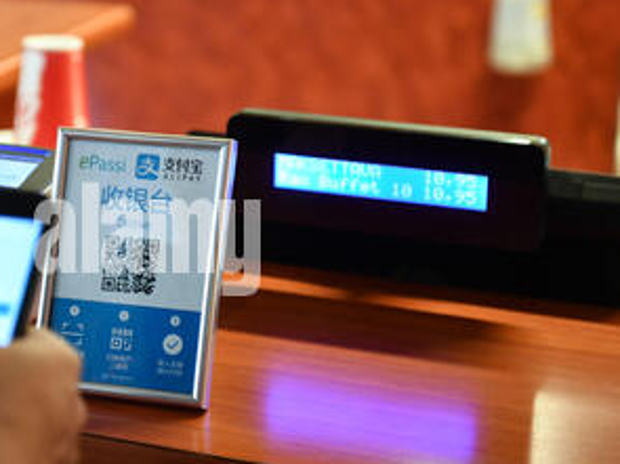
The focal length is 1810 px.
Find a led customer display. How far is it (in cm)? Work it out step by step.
Pixel: (381, 181)
Edge pixels: (276, 171), (486, 194)
Apparent size = sqrt((486 - 276)^2 + (194 - 171)^2) = 211 px
True size: about 13.6 cm
Depth = focal length * true size / apparent size = 1810 * 13.6 / 211 = 116.7 cm
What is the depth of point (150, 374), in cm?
104.9
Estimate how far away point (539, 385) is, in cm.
107.7
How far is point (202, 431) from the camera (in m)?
1.021
